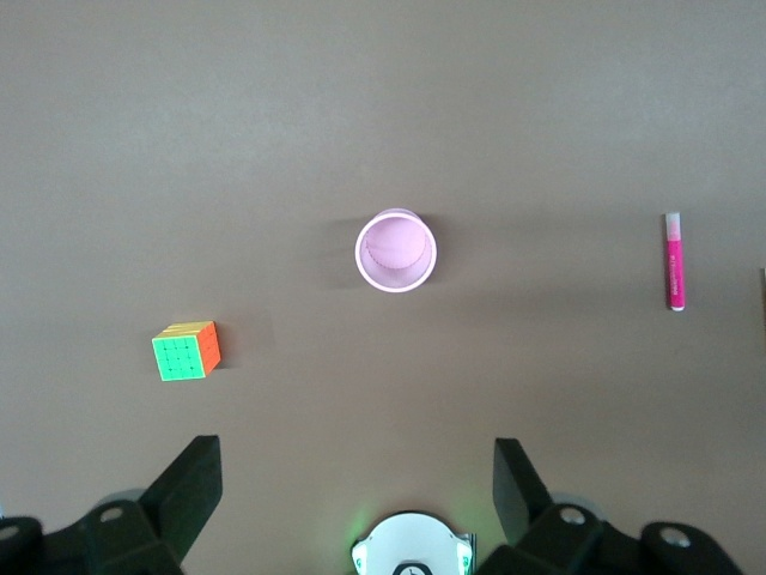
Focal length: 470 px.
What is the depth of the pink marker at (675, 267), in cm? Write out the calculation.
True span ≈ 13.1 cm
Edges: (673, 212), (677, 310)
Apparent span = √((677 − 673)² + (310 − 212)²) = 98 px
Distance = focal length × true span / apparent span = 470 × 13.1 / 98 = 62.8 cm
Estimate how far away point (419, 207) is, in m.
0.600
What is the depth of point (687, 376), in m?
0.653
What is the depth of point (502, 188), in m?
0.591
